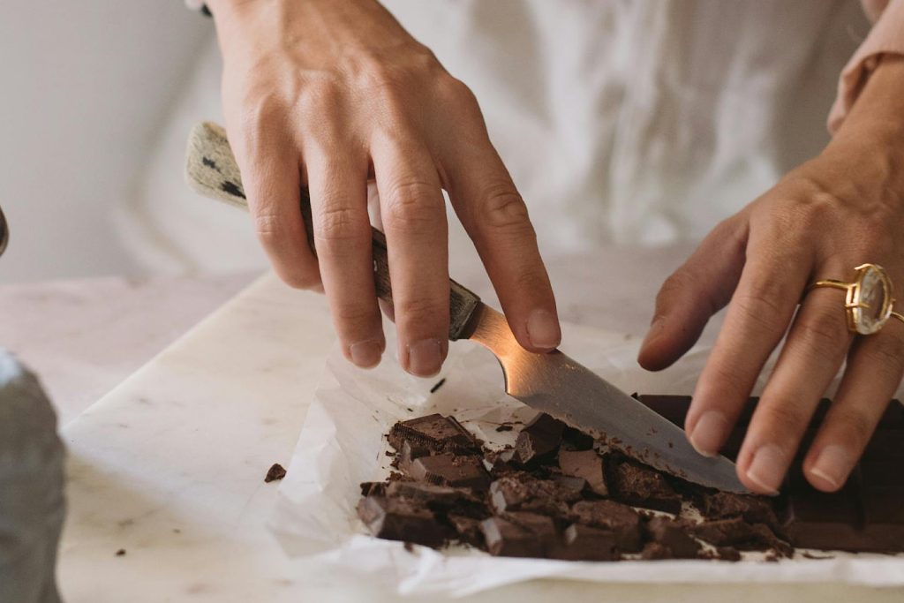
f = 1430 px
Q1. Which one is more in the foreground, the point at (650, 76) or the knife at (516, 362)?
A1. The knife at (516, 362)

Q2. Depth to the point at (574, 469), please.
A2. 272 mm

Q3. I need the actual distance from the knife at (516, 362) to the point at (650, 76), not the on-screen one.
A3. 131 mm

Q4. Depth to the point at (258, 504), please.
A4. 270 mm

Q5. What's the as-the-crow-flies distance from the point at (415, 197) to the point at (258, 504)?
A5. 65 mm

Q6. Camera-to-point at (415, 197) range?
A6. 263 mm

